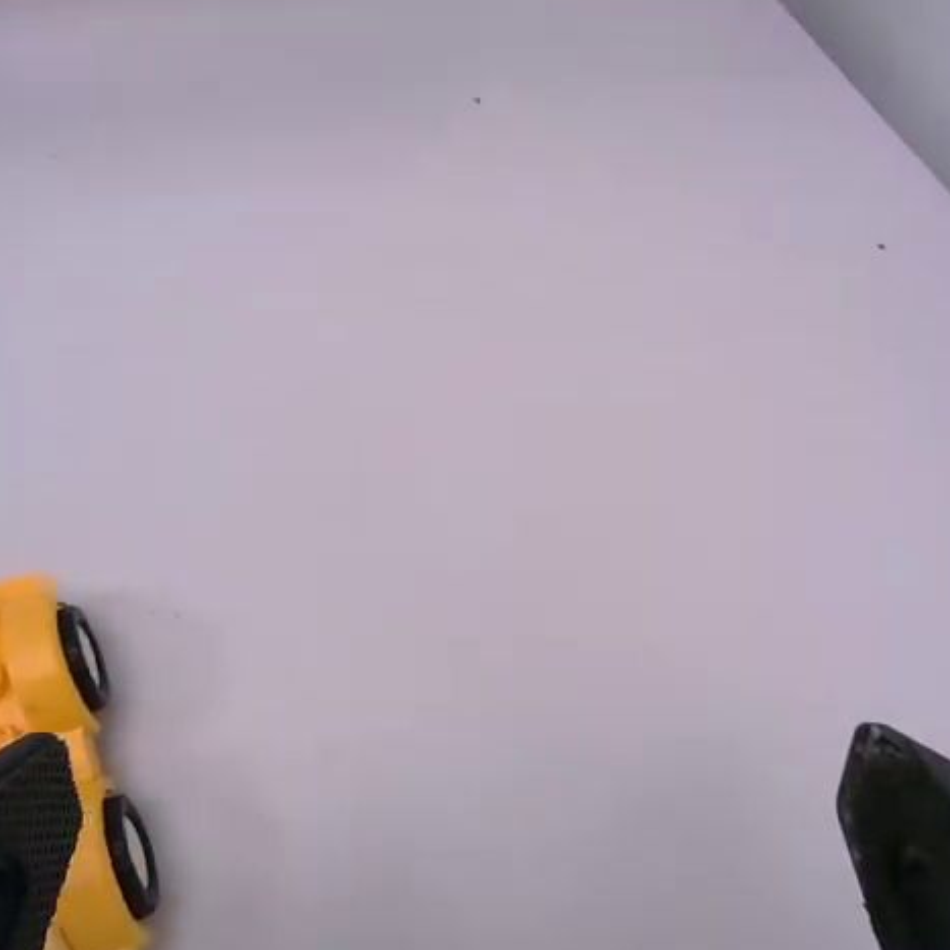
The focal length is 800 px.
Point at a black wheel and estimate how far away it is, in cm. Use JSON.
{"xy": [125, 826], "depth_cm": 17.2}
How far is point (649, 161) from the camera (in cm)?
32.8
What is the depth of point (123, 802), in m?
0.178
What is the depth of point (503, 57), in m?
0.349
